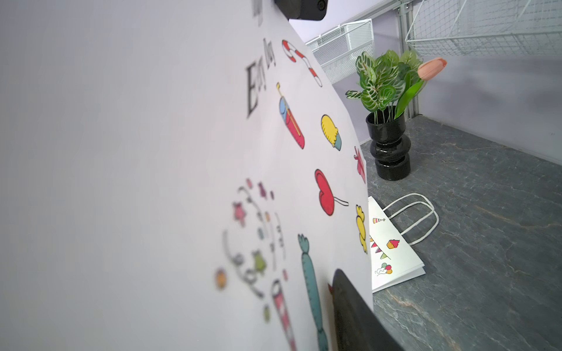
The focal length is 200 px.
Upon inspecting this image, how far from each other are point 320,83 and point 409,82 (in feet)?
1.28

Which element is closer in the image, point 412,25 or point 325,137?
point 325,137

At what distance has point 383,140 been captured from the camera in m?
0.52

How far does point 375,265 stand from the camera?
1.358 feet

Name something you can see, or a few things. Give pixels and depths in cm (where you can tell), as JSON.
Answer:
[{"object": "bag", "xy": [152, 151]}, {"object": "plant", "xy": [389, 145], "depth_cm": 52.7}]

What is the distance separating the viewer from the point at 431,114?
723 millimetres

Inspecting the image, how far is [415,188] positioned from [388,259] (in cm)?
22.1

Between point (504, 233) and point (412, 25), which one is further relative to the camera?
point (412, 25)

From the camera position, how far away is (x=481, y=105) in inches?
21.46

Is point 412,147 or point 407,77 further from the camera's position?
point 412,147

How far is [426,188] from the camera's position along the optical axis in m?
0.51

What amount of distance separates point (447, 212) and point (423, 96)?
1.545ft

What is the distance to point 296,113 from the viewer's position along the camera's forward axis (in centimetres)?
12.9

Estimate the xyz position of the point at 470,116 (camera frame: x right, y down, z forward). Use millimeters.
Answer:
(562, -150, 587)

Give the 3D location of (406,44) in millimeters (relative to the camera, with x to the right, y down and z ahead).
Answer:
(422, -403, 671)

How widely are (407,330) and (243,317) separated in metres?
0.41

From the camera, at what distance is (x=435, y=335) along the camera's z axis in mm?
311

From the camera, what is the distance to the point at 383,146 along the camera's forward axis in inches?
21.05
